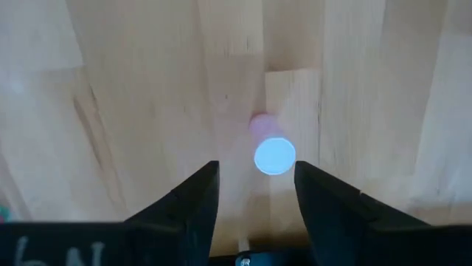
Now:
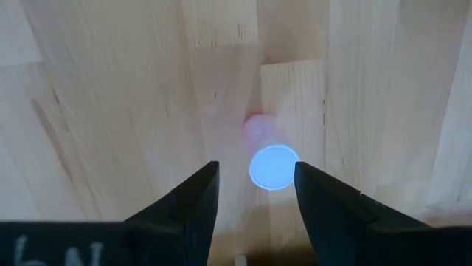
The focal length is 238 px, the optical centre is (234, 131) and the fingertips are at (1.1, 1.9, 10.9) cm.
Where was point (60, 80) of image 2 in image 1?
[97, 80]
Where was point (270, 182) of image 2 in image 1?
[272, 168]
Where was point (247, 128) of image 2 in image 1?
[253, 126]
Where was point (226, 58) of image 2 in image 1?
[236, 65]
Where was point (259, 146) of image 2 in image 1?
[263, 141]
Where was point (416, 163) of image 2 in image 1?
[400, 160]
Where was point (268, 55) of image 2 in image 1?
[271, 64]
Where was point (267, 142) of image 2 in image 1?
[270, 135]
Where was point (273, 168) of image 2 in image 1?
[275, 157]
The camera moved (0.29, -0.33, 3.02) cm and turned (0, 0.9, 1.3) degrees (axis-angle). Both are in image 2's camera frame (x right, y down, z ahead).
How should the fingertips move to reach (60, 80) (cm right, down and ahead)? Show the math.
Match in image 1: (97, 80)
Lens distortion: small
With the camera's turn undone = (97, 80) rotated by (0, -0.9, -1.3) degrees = (91, 83)
Parallax in x = 91 − 60 = 31 px
Pixels from centre = 91 − 234 = -143 px
Depth = (focal length × move right − pixels from centre × move ahead) / parallax = (238 × 0.29 − (-143) × 3.02) / 31 = (69.02 − (-431.86)) / 31 = 500.88 / 31 = 16.2 cm
Right of the camera ≈ -12.0 cm
Down from the camera ≈ -3.6 cm
From the fingertips = (right, down, depth) − fingertips = (-12.0, -3.6, 16.2) − (1.1, 1.9, 10.9) = (-13.1, -5.5, 5.3) cm
Is that point where the fingertips would close? no
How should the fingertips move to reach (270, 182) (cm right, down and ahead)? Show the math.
Match in image 1: (272, 168)
Lens distortion: small
With the camera's turn undone = (272, 168) rotated by (0, -0.9, -1.3) degrees = (269, 167)
Parallax in y = 167 − 182 = -15 px
Pixels from centre = 167 − 131 = 36 px
Depth = (focal length × move down − pixels from centre × move ahead) / parallax = (238 × (-0.33) − 36 × 3.02) / (-15) = (-78.54 − 108.72) / (-15) = -187.26 / (-15) = 12.5 cm
Right of the camera = (x − centre x) × depth / focal length = (270 − 234) × 12.5 / 238 = 1.9 cm
Down from the camera = (y − centre y) × depth / focal length = (182 − 131) × 12.5 / 238 = 2.7 cm
From the fingertips = (right, down, depth) − fingertips = (1.9, 2.7, 12.5) − (1.1, 1.9, 10.9) = (0.8, 0.8, 1.6) cm
Is that point where the fingertips would close? maybe
